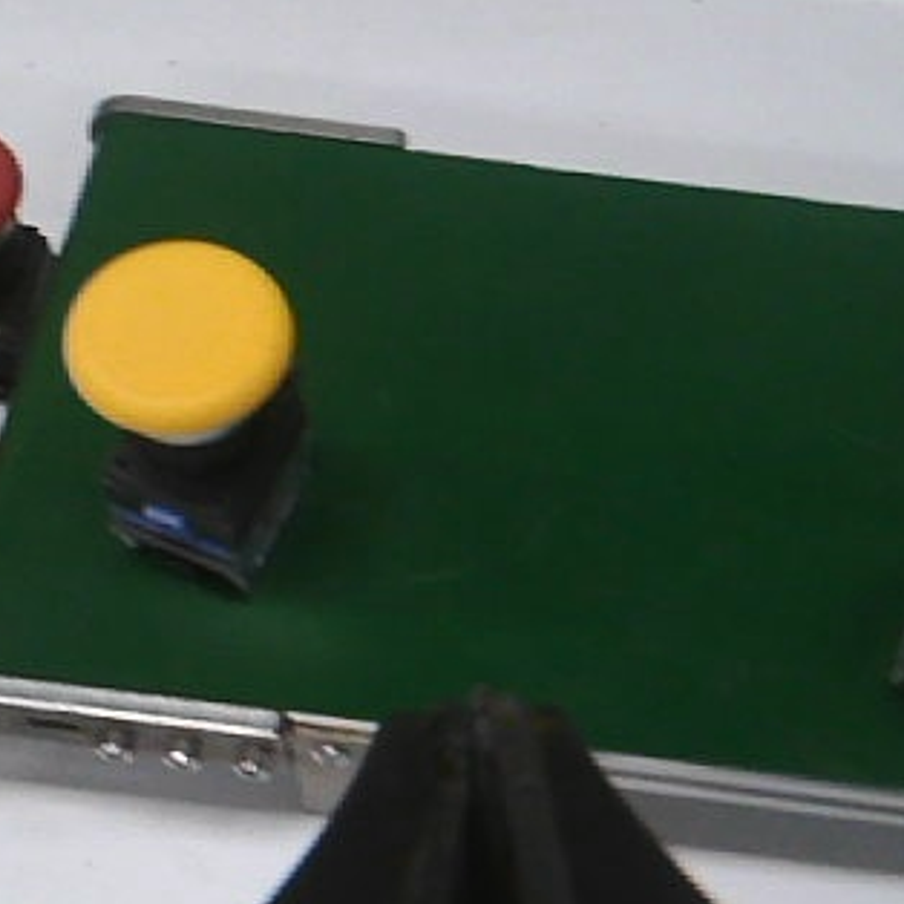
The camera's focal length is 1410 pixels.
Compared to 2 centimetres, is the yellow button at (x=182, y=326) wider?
yes

